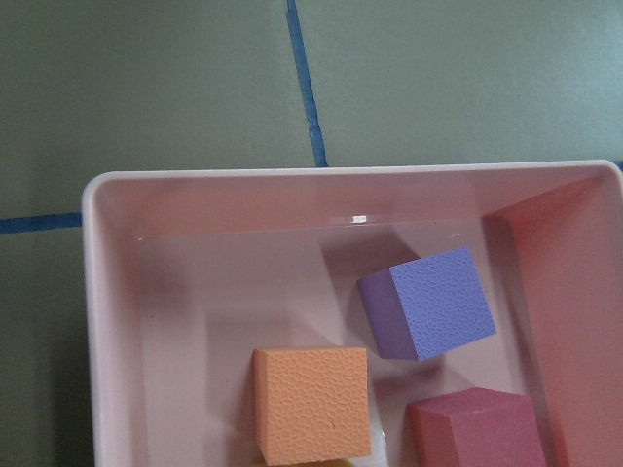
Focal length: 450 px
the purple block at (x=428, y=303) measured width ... 83 mm
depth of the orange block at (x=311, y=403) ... 260 mm
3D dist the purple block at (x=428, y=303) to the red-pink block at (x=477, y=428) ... 81 mm
